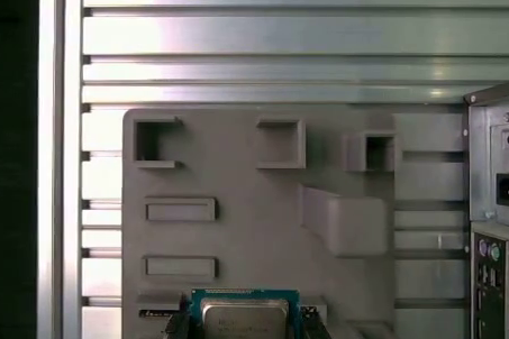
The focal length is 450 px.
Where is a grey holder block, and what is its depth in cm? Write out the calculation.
Location: (350, 225)
Opposite edges: (337, 256), (347, 198)
Size in pixels = sqrt((347 - 337)^2 + (256 - 198)^2) = 59 px
Physical size: about 2.9 cm
Depth = focal length * physical size / size in pixels = 450 * 2.9 / 59 = 22.1 cm
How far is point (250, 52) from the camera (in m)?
0.366
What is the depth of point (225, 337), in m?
0.149
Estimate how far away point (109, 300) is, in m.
0.368
